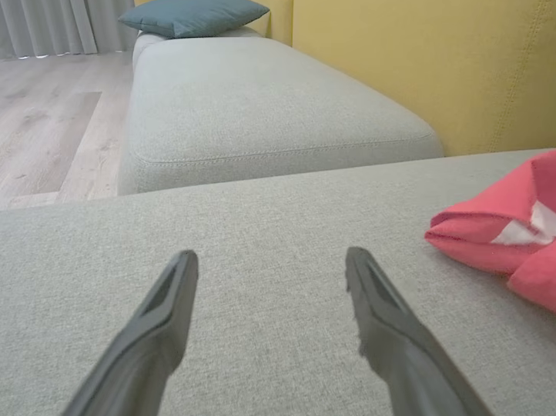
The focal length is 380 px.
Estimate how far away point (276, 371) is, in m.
0.207
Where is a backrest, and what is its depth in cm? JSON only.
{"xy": [497, 28], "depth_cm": 57.7}
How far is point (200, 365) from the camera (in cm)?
21.0
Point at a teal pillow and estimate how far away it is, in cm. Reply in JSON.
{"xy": [195, 14], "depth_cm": 148.2}
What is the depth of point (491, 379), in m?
0.201
